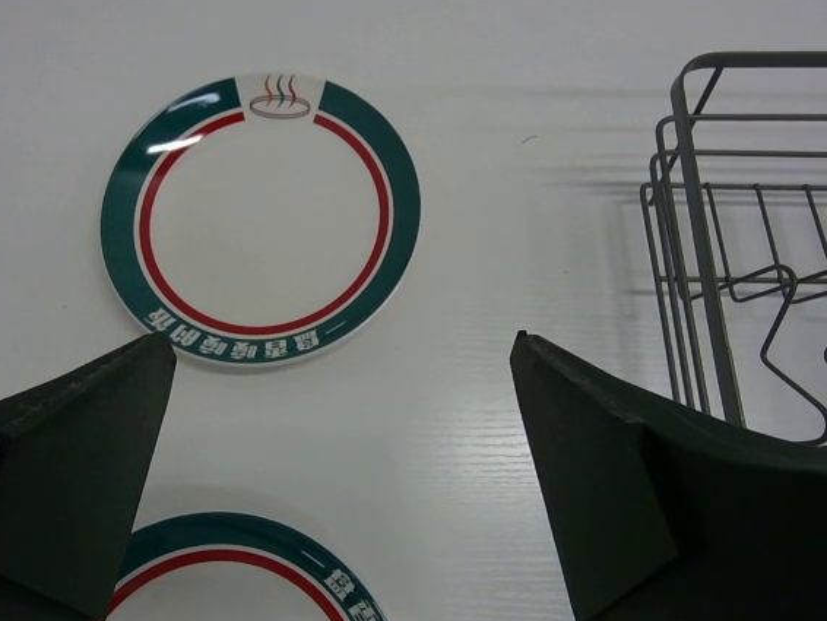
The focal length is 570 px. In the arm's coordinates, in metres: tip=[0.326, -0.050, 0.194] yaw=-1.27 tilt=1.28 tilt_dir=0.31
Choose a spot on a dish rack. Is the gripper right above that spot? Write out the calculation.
Dish rack: at (704, 273)
Going straight down, the gripper lands at: (355, 441)
Error right in the image: about 0.159 m
Error up in the image: about 0.059 m
Image right, in the arm's axes = (cos(yaw), sin(yaw)) = (cos(-1.27), sin(-1.27)) = (0.296, -0.955)
Image up, in the arm's axes = (-sin(yaw), cos(yaw)) = (0.955, 0.296)
Move = error right * image right + error up * image up = 0.159 * (0.296, -0.955) + 0.059 * (0.955, 0.296) = (0.103, -0.134) m
Target = tip + move = (0.326, -0.050) + (0.103, -0.134) = (0.429, -0.184) m
Length of the move = sqrt(0.103^2 + (-0.134)^2) = 0.169 m
Lined up (within 0.02 m)? 0.169 >= 0.02, so no
